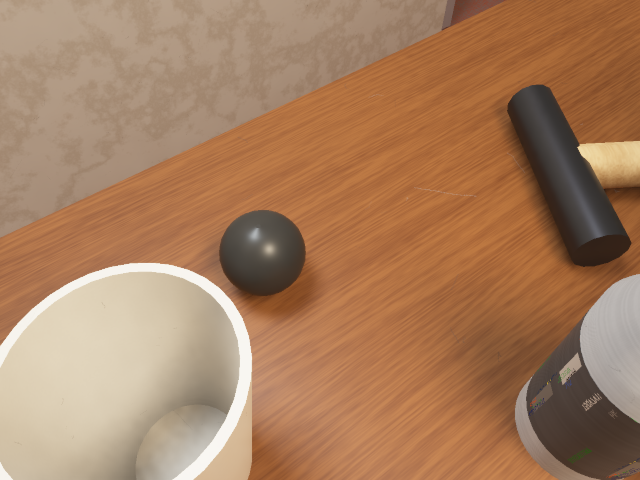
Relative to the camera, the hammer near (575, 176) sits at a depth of 10.1 inches.
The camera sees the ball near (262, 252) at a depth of 8.5 inches.
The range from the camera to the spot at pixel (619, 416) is 5.8 inches.
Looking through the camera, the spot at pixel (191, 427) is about 8.1 inches away.
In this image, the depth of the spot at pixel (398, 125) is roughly 12.5 inches.
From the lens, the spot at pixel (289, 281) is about 9.0 inches away.
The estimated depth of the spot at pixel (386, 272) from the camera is 10.0 inches.
